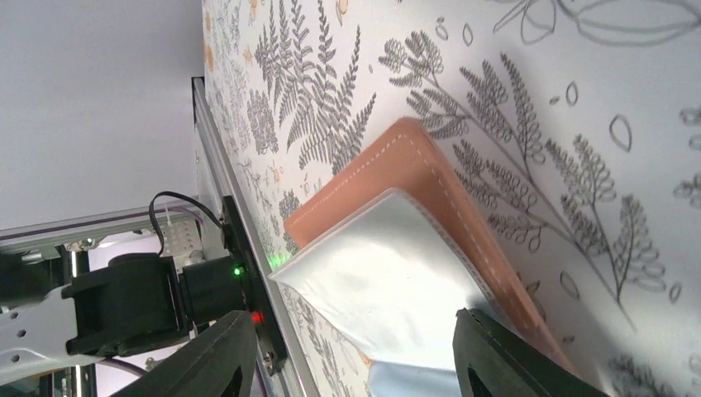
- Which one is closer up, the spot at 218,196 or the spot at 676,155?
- The spot at 676,155.
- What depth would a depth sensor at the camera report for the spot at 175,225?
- 705 millimetres.
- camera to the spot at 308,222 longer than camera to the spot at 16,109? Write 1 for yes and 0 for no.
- 0
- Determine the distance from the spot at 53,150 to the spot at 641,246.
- 659 millimetres.
